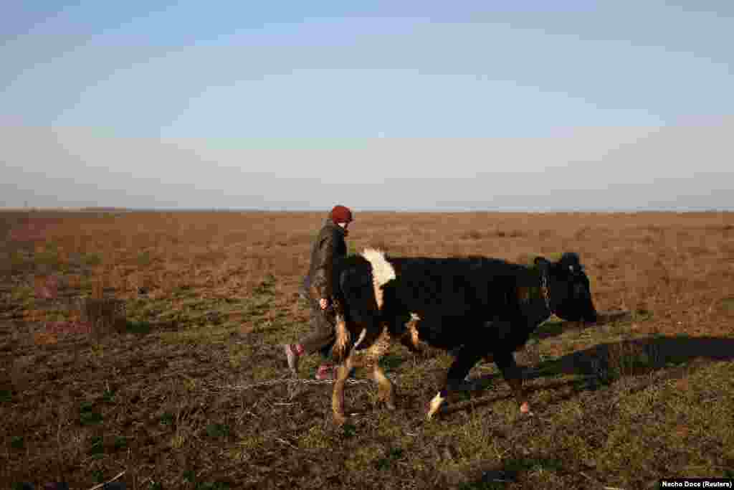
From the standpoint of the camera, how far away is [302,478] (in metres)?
4.14

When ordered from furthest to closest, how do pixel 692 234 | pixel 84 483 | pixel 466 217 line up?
pixel 466 217, pixel 692 234, pixel 84 483

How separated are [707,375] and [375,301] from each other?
451 cm

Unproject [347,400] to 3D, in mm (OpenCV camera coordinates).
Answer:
(-231, 1826, 5797)

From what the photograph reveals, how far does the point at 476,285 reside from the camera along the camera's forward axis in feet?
17.1

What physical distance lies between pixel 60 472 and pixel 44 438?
2.87ft

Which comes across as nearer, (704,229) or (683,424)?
(683,424)

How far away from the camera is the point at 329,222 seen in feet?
18.9

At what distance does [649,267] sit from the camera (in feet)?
53.8

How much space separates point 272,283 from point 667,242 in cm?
2067

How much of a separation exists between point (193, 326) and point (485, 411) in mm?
6722

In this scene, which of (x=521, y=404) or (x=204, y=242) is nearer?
(x=521, y=404)

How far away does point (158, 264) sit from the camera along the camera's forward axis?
2030 cm

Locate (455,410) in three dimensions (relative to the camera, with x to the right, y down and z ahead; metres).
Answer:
(0.98, 1.83, 5.46)

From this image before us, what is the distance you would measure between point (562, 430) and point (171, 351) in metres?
6.06

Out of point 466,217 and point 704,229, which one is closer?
point 704,229

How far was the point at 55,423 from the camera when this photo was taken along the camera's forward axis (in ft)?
17.0

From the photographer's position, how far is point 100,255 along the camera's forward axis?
23.6 meters

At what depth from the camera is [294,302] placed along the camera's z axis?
12.5 meters

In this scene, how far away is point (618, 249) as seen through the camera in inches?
885

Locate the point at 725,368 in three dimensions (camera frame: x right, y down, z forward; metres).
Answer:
(4.67, 1.61, 6.45)

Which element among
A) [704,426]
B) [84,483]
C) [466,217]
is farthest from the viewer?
[466,217]

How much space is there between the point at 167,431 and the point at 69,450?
0.87 meters
